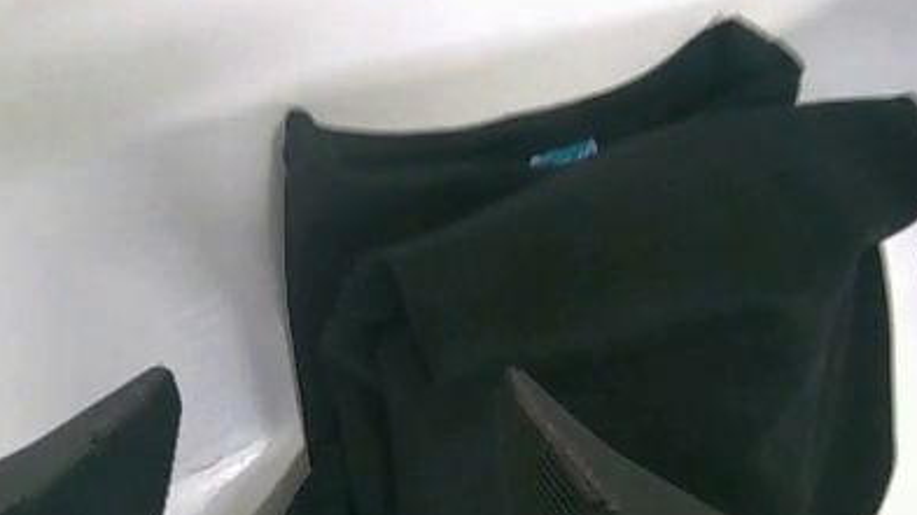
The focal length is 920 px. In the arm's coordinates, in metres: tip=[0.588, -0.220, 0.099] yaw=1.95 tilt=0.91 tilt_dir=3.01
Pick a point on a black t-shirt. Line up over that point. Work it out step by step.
Black t-shirt: at (603, 318)
Going straight down, the gripper lands at: (167, 315)
Gap right in the picture ~ 0.084 m
Gap up in the picture ~ 0.000 m
Picture right, in the arm's axes = (cos(yaw), sin(yaw)) = (cos(1.95), sin(1.95)) = (-0.370, 0.929)
Picture up, in the arm's axes = (-sin(yaw), cos(yaw)) = (-0.929, -0.370)
Move = gap right * picture right + gap up * picture up = 0.084 * (-0.370, 0.929) + 0.000 * (-0.929, -0.370) = (-0.031, 0.078) m
Goal = tip + move = (0.588, -0.220) + (-0.031, 0.078) = (0.557, -0.142) m
Length of the move = sqrt((-0.031)**2 + 0.078**2) = 0.084 m
Already lined up (within 0.02 m)? 0.084 >= 0.02, so no
